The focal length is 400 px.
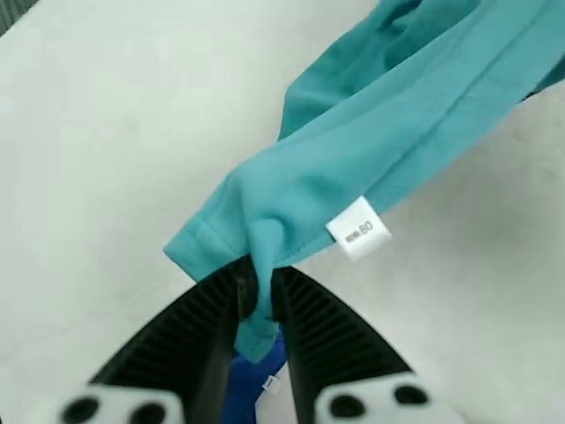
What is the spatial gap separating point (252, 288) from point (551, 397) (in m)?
0.247

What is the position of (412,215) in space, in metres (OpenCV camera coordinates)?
(0.093, 0.003, 0.285)

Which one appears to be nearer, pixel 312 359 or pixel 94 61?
pixel 312 359

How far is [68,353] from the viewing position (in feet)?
1.307

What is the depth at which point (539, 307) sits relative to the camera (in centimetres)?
26.0

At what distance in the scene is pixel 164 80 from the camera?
35.1 cm

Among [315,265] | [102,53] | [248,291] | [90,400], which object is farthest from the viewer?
[102,53]

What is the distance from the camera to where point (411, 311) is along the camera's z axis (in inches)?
11.29

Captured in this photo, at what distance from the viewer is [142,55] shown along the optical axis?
358 mm

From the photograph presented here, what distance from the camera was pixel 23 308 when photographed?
1.370 ft

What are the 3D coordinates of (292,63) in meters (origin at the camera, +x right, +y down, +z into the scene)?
(0.008, -0.116, 0.311)

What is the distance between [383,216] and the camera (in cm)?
29.1

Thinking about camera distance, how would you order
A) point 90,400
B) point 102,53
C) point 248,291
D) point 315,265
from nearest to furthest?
1. point 90,400
2. point 248,291
3. point 315,265
4. point 102,53

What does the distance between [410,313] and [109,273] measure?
27.2 cm

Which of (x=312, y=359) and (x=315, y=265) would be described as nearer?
(x=312, y=359)

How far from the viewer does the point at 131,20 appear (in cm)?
36.1

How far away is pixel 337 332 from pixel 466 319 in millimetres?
216

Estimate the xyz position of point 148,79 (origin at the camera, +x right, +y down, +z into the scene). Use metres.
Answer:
(-0.119, -0.118, 0.357)

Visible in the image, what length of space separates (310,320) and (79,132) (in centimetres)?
36.3

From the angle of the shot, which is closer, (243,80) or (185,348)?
(185,348)

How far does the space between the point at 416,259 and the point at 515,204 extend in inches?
2.85

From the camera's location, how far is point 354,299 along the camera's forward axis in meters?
0.300

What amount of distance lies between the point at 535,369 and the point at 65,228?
0.411m
